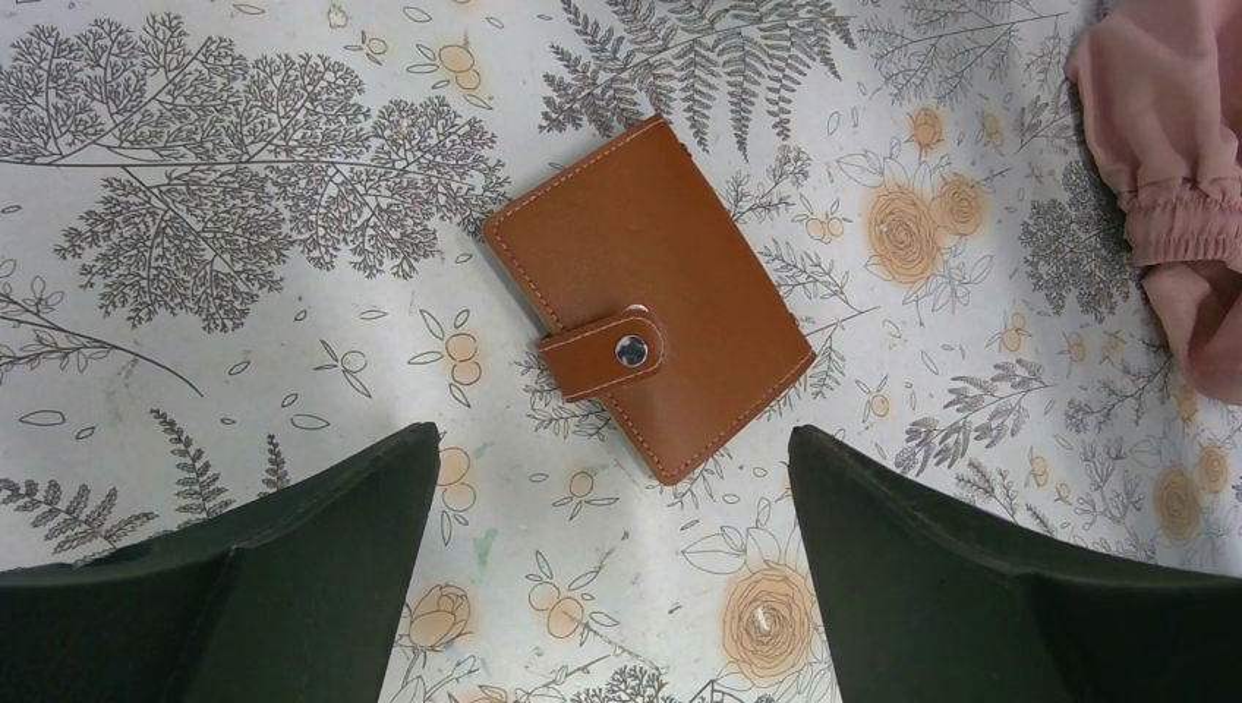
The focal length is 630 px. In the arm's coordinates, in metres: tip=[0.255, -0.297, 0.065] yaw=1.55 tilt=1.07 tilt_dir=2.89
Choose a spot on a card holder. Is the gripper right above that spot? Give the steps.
Card holder: pixel (674, 343)
Where the gripper would land: (545, 441)
Error right in the picture ≈ 0.038 m
Error up in the picture ≈ 0.033 m
Picture right, in the arm's axes = (cos(yaw), sin(yaw)) = (cos(1.55), sin(1.55)) = (0.021, 1.000)
Picture up, in the arm's axes = (-sin(yaw), cos(yaw)) = (-1.000, 0.021)
Move = error right × picture right + error up × picture up = 0.038 × (0.021, 1.000) + 0.033 × (-1.000, 0.021) = (-0.032, 0.039) m
Target = tip + move = (0.255, -0.297) + (-0.032, 0.039) = (0.223, -0.258) m
Length of the move = √((-0.032)² + 0.039²) = 0.050 m
Lined up (within 0.02 m)? 0.050 ≥ 0.02, so no
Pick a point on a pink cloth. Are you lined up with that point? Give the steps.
Pink cloth: pixel (1153, 69)
Where the gripper would land: (545, 441)
Error right in the picture ≈ 0.291 m
Error up in the picture ≈ 0.183 m
Picture right, in the arm's axes = (cos(yaw), sin(yaw)) = (cos(1.55), sin(1.55)) = (0.021, 1.000)
Picture up, in the arm's axes = (-sin(yaw), cos(yaw)) = (-1.000, 0.021)
Move = error right × picture right + error up × picture up = 0.291 × (0.021, 1.000) + 0.183 × (-1.000, 0.021) = (-0.177, 0.295) m
Target = tip + move = (0.255, -0.297) + (-0.177, 0.295) = (0.078, -0.002) m
Length of the move = √((-0.177)² + 0.295²) = 0.344 m
Lined up (within 0.02 m)? 0.344 ≥ 0.02, so no
